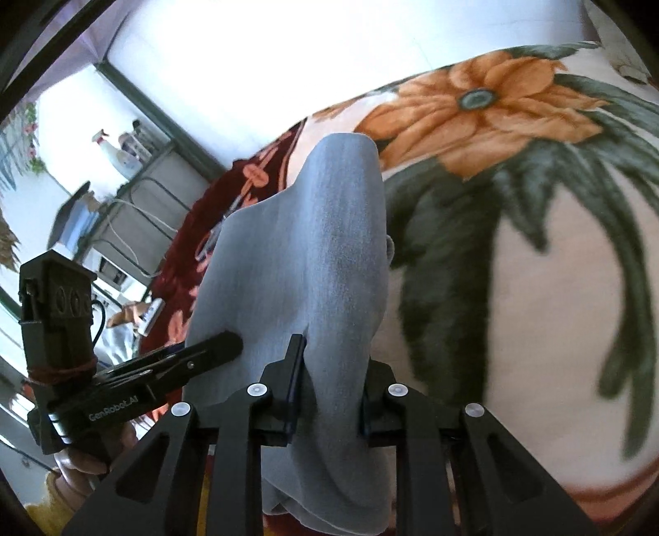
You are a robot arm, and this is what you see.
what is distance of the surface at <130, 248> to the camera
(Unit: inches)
roughly 24.9 in
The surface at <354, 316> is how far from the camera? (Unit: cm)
roughly 9.3 cm
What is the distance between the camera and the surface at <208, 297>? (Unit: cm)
roughly 16.6 cm
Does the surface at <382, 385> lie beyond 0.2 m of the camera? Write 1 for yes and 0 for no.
0
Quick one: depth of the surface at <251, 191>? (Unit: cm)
roughly 62.0 cm
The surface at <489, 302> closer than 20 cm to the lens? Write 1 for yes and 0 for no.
1
